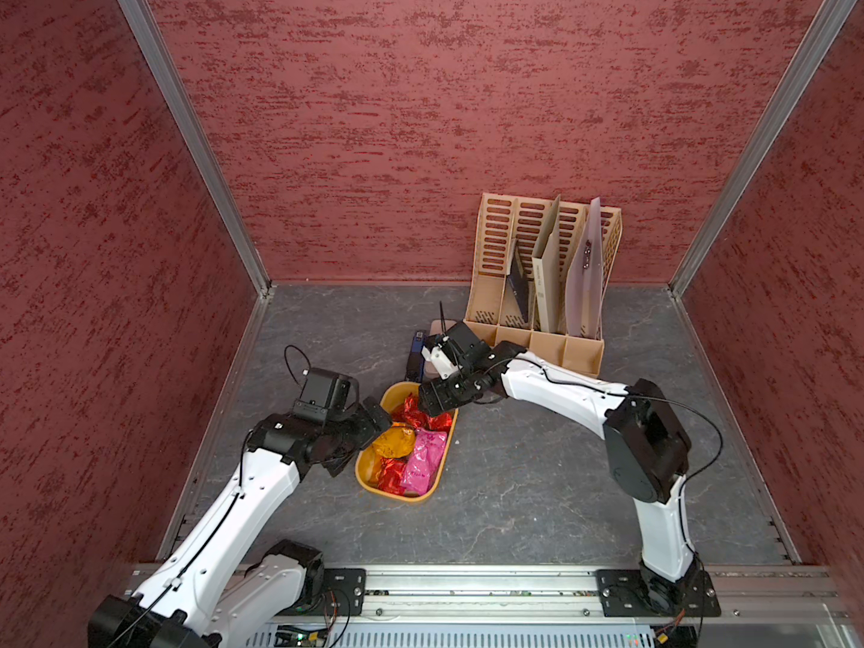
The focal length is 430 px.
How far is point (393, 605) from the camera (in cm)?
74.4
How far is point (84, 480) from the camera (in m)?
0.666
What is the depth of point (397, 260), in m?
1.208
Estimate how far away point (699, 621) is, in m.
0.714
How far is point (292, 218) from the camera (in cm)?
110.4
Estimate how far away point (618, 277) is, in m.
1.265
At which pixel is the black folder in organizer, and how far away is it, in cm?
(520, 284), 103.9 cm
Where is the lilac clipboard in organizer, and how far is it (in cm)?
(584, 284), 119.2 cm
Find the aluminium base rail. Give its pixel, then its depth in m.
(432, 596), 0.768 m
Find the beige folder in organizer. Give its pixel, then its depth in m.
(545, 257), 0.866 m
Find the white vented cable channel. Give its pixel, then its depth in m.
(321, 641), 0.722 m
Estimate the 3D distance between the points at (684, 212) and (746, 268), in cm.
20.0
